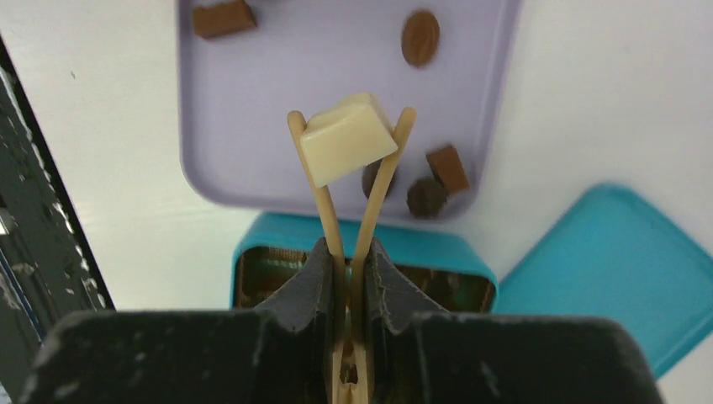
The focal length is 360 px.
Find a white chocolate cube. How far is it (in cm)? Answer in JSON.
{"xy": [345, 140], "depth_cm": 10.0}
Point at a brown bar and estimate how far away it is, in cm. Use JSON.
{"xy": [226, 18], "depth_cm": 22.3}
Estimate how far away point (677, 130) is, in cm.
27.6
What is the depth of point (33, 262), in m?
0.287
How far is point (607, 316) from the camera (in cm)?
32.2
